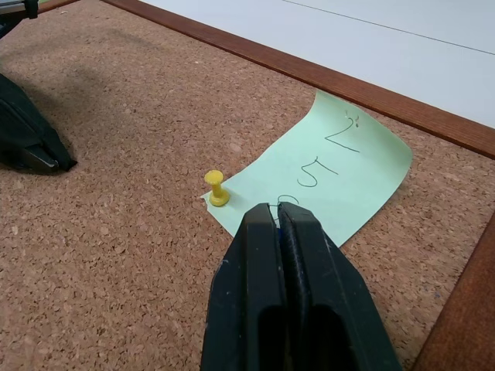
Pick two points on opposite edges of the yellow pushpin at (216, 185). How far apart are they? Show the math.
Real size ≈ 1.4 cm
Endpoints: (213, 170), (221, 206)
Size in the image = √((221 − 213)² + (206 − 170)²) = 37 px
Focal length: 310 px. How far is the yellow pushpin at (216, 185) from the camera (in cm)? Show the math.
Depth = focal length × real size ÷ size in the image = 310 × 1.4 ÷ 37 = 11.7 cm
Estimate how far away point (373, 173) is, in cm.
12.1
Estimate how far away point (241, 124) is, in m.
0.148
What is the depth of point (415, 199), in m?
0.113
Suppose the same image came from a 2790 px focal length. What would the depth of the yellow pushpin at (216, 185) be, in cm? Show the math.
Depth = focal length × real size ÷ size in the image = 2790 × 1.4 ÷ 37 = 105.6 cm
